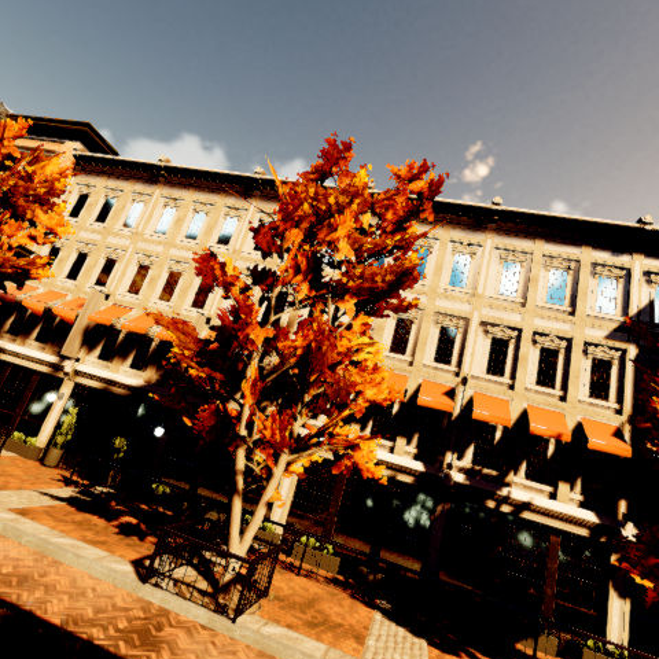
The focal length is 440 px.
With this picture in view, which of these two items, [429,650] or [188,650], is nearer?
[188,650]

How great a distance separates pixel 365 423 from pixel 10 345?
50.9ft

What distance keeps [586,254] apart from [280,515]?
14.1 metres

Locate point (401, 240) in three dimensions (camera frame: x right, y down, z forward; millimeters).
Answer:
(1877, -2330, 11265)

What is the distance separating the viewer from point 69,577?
867 cm

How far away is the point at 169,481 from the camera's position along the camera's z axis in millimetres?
16293

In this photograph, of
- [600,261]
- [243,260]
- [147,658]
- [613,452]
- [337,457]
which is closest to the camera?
[147,658]

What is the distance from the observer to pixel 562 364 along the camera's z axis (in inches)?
589

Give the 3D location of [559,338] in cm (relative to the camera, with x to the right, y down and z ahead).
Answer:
(795, 26, 1525)

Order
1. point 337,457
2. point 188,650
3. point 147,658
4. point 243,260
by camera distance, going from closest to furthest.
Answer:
point 147,658, point 188,650, point 337,457, point 243,260

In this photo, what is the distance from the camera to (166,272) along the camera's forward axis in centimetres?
1897

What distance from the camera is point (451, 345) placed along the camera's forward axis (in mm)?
15856

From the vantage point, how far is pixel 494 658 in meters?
10.9

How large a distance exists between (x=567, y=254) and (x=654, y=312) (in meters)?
3.30

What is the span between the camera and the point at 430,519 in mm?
14368

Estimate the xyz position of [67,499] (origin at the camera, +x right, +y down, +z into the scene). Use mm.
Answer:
(-7540, 4833, 13127)

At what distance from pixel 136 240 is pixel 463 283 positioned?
14.3m

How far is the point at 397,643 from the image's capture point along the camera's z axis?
32.5 feet

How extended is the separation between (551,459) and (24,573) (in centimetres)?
1382

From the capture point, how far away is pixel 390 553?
47.0 feet

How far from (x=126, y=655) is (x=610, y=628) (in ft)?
41.2

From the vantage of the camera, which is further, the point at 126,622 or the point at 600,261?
the point at 600,261
